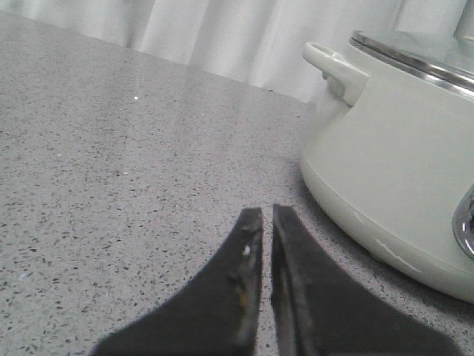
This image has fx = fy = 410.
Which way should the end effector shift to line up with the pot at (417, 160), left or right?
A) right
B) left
A
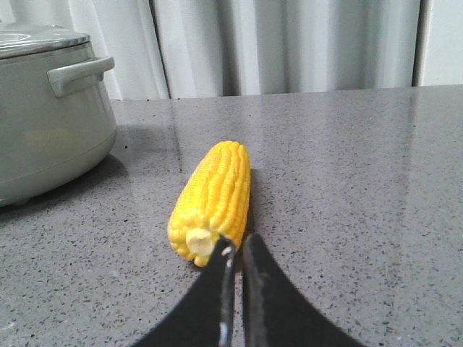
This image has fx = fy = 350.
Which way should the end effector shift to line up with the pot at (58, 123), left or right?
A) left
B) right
A
